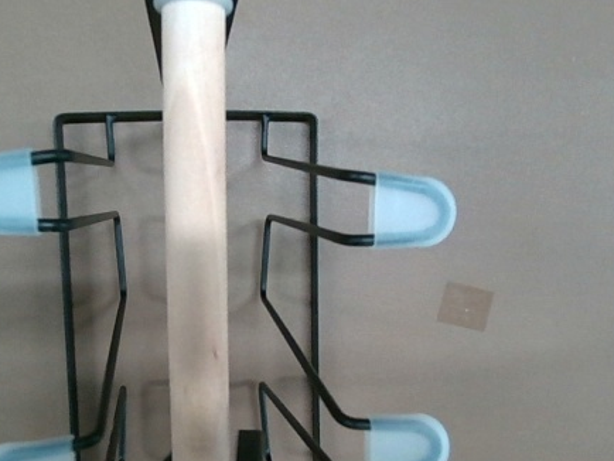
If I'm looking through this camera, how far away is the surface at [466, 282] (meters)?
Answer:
0.316
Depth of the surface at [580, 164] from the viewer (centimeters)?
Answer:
32.6
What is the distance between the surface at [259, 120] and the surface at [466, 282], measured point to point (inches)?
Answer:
5.7
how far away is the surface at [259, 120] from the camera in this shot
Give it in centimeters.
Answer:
28.9
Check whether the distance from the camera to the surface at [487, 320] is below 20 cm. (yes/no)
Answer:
no
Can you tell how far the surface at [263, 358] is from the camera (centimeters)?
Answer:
29.6
